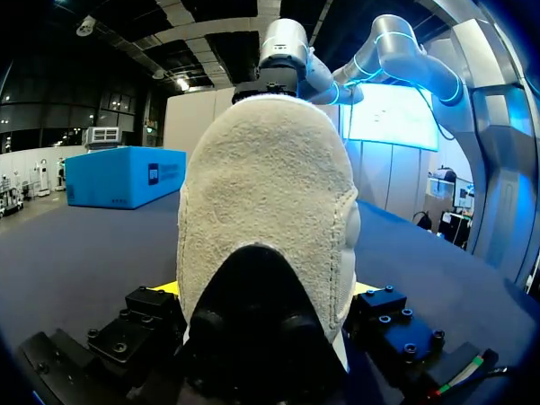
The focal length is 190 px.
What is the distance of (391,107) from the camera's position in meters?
1.447

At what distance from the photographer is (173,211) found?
0.361 m

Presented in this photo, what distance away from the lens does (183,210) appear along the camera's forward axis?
0.187 ft

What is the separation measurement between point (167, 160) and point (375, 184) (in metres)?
2.345

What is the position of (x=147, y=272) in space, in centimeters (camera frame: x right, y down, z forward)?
(-11.8, 6.7, 14.8)

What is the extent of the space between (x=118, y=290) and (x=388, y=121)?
210.7 cm

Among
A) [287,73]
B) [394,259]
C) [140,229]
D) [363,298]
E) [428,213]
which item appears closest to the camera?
[363,298]

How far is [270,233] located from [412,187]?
9.263 feet

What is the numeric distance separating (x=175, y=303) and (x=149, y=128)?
21.592 ft

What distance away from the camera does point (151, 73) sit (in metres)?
4.004

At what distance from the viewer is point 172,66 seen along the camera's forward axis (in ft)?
13.615

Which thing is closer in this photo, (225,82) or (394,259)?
(394,259)

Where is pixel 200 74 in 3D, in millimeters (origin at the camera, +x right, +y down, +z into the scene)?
(-2132, -4003, 4672)

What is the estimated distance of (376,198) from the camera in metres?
2.201

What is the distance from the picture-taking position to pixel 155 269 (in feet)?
0.507

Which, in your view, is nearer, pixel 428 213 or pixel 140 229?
pixel 140 229

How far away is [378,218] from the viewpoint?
1.281 feet

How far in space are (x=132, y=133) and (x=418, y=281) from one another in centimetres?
681.8

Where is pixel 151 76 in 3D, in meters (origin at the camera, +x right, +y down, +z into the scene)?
(-3.785, -4.097, 4.221)

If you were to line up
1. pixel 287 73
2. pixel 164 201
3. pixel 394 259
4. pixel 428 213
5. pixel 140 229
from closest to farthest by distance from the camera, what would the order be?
pixel 394 259
pixel 140 229
pixel 287 73
pixel 164 201
pixel 428 213

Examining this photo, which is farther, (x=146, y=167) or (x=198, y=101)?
(x=198, y=101)

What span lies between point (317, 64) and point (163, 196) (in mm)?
554

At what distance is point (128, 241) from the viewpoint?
20.3 centimetres
